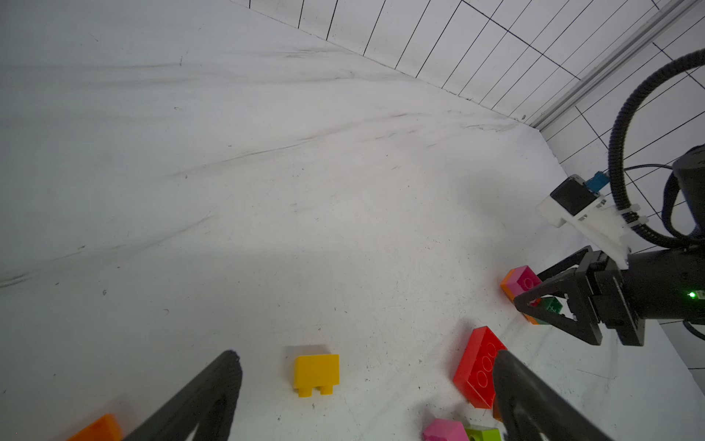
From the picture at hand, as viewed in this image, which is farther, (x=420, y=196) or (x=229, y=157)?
(x=420, y=196)

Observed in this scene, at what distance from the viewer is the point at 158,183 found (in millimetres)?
203

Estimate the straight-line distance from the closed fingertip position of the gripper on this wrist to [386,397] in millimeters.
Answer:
143

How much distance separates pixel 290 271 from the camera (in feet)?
0.719

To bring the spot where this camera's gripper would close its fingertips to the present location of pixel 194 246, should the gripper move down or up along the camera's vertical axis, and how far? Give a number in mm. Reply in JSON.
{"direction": "up", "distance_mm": 32}

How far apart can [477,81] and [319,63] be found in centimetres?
40.7

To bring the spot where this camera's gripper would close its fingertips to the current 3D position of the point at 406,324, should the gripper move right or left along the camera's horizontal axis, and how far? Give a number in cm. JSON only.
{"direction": "right", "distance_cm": 4.1}

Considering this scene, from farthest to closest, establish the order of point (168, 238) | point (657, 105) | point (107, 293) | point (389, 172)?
point (657, 105) > point (389, 172) > point (168, 238) > point (107, 293)

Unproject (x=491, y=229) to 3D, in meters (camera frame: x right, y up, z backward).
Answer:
(0.197, -0.012, -0.388)

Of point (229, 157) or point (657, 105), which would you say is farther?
point (657, 105)

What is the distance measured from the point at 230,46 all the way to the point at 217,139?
151mm

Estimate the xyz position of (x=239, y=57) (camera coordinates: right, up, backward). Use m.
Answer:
(-0.159, 0.194, -0.313)

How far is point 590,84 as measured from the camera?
0.643 meters

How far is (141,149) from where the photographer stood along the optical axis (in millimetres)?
210

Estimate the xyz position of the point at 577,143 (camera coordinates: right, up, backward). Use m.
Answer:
(0.578, 0.199, -0.675)

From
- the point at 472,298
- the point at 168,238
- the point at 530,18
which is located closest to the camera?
the point at 168,238

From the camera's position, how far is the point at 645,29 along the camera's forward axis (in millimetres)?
555

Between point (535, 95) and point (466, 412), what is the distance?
0.741 metres

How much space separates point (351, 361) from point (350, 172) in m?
0.195

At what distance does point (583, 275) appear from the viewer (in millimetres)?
237

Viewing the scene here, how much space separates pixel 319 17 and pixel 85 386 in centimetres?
51.0

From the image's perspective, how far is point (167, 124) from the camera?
23.0 centimetres

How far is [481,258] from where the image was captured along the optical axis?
346 millimetres

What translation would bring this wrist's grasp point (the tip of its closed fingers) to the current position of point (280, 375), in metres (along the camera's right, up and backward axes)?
(-0.062, -0.055, -0.086)

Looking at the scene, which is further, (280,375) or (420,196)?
(420,196)

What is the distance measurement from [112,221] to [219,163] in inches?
3.48

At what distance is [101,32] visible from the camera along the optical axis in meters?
0.243
